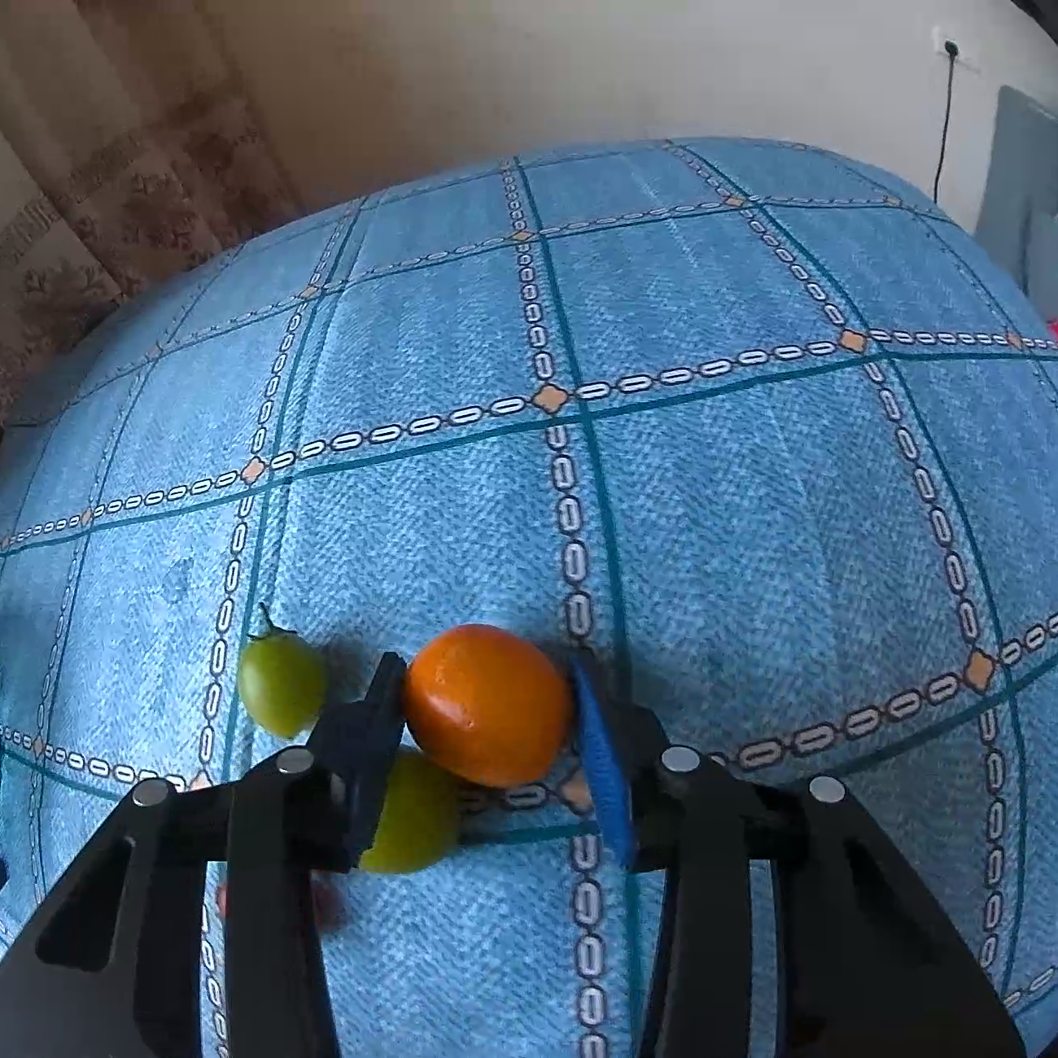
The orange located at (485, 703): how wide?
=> Just about 3.8 cm.
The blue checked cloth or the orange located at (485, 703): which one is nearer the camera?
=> The orange is closer to the camera.
